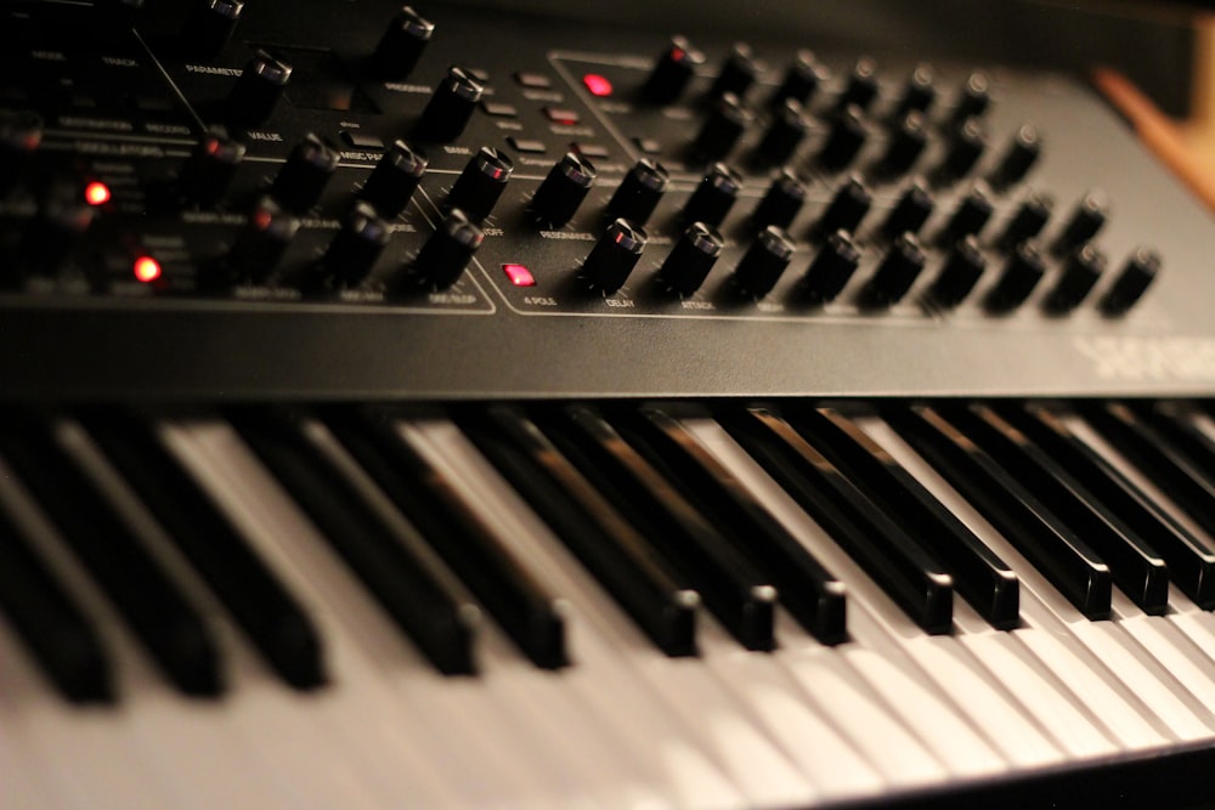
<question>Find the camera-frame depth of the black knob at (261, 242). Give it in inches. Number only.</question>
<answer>17.6</answer>
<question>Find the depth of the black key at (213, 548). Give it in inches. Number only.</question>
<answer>15.6</answer>
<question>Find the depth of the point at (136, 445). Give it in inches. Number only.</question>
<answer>16.5</answer>
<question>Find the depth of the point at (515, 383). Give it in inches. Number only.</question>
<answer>18.6</answer>
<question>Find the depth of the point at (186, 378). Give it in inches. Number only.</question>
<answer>17.0</answer>
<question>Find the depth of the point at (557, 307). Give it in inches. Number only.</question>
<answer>19.6</answer>
